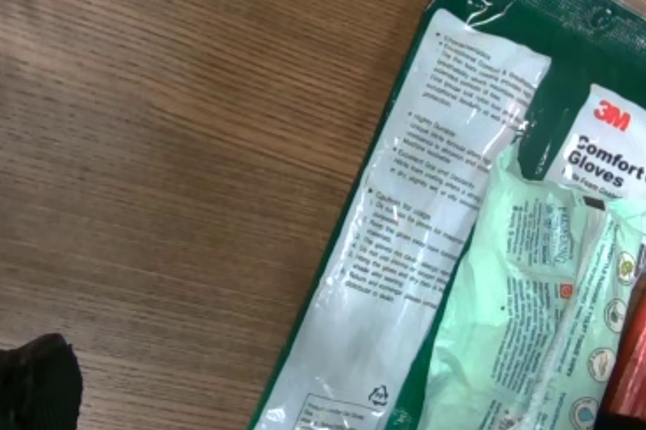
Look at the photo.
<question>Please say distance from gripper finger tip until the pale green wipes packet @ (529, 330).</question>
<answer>0.120 m</answer>
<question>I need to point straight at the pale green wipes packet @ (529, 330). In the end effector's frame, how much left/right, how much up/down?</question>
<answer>0.054 m to the right, 0.068 m down</answer>
